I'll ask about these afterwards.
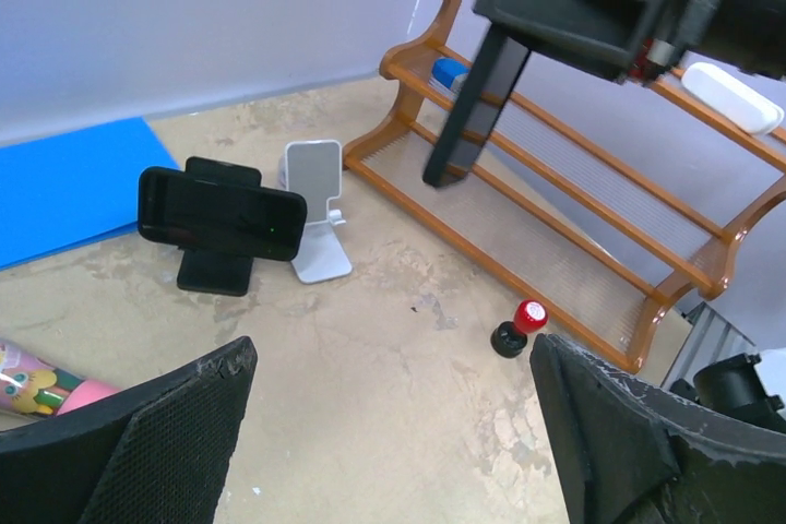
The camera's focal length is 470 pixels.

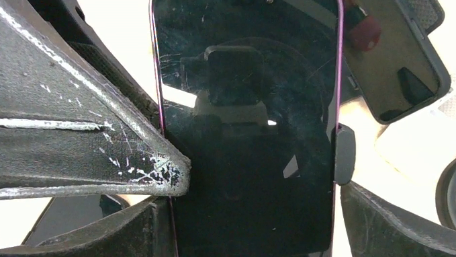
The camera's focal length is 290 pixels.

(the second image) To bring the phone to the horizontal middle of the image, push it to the left.
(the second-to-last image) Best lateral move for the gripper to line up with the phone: left.
